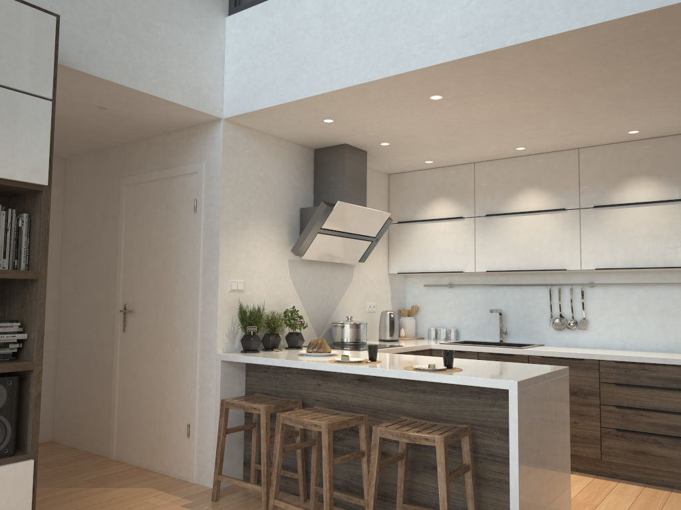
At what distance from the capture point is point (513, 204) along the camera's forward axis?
4846 mm

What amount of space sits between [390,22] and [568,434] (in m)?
2.44

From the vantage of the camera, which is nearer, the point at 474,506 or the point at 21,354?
the point at 21,354

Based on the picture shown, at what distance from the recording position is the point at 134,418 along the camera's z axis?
14.0 ft

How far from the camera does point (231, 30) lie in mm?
3939

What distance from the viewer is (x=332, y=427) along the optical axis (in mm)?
2913

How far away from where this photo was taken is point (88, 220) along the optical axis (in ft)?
15.8

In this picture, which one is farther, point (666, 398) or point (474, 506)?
point (666, 398)

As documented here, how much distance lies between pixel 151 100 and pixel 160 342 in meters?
1.66

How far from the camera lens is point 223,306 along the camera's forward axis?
3.87m

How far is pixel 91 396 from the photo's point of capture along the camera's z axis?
15.2 feet

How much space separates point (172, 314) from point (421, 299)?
98.0 inches

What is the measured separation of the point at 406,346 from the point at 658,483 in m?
1.90

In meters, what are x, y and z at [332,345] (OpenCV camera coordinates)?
(-0.06, 0.69, 4.51)

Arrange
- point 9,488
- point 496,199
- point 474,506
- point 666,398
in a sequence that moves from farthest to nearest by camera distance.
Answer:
point 496,199 → point 666,398 → point 474,506 → point 9,488

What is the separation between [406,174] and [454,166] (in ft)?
1.59

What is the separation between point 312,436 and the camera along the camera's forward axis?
3.34 m

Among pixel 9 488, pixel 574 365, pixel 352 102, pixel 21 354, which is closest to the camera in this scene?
pixel 9 488

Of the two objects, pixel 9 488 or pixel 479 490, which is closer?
pixel 9 488

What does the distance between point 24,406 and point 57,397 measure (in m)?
2.59

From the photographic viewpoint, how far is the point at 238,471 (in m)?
3.87

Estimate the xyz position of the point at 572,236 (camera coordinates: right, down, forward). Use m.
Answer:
(1.79, -0.14, 4.55)

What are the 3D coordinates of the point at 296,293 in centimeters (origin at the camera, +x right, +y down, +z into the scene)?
(-33, 29, 445)
